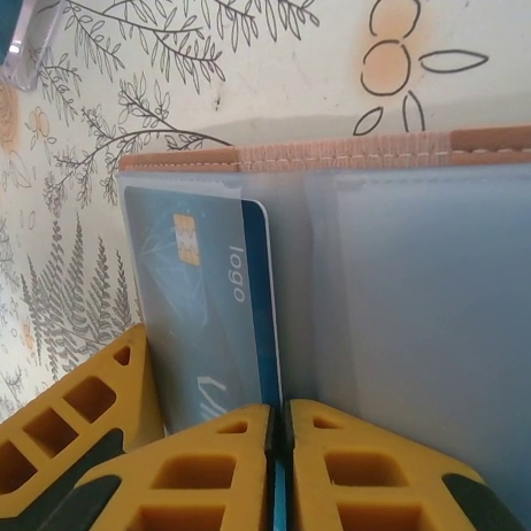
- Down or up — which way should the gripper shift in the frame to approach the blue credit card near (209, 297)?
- up
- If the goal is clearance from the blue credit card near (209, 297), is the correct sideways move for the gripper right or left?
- right
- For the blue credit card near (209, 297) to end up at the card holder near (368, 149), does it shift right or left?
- right
